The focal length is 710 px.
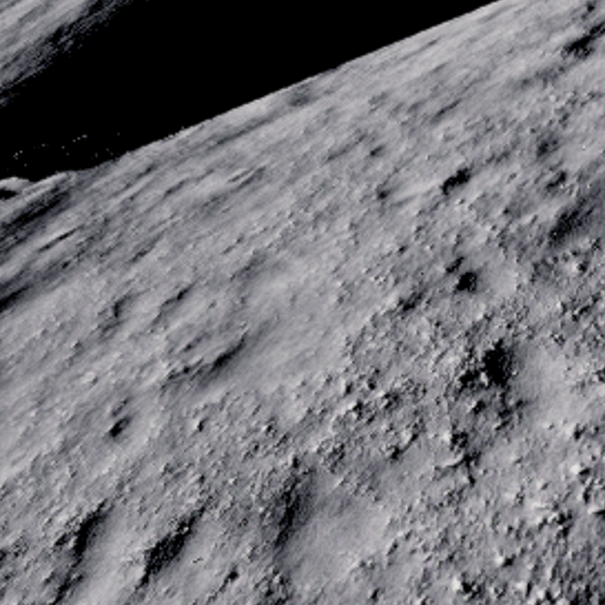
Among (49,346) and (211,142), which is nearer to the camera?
(49,346)

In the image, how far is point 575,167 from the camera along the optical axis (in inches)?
335

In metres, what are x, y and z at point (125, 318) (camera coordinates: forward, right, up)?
(9.84, -2.50, -0.19)

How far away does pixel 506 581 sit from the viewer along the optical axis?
4.88 meters

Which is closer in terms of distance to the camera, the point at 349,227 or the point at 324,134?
the point at 349,227

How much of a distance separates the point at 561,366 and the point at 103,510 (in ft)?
14.6

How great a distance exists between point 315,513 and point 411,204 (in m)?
4.70

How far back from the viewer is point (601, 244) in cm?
721

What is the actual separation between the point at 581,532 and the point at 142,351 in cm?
568

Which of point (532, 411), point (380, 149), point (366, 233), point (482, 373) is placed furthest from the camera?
point (380, 149)

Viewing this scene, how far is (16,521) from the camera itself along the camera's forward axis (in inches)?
286

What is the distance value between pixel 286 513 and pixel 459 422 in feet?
5.38

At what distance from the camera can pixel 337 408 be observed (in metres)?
6.79

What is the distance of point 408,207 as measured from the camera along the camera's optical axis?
9267 mm

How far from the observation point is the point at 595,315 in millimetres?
6479

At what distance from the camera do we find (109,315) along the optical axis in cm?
1007

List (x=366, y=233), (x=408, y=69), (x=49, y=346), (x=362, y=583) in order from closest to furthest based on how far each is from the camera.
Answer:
(x=362, y=583)
(x=366, y=233)
(x=49, y=346)
(x=408, y=69)

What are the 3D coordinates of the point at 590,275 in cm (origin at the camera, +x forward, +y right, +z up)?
(691, 274, 28)

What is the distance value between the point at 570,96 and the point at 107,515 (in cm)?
812

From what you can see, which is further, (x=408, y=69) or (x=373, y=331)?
(x=408, y=69)

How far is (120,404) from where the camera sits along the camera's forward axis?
821 cm

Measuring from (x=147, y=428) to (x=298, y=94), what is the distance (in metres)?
10.1

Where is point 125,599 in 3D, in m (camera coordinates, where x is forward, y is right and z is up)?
(5.96, -1.49, -2.45)
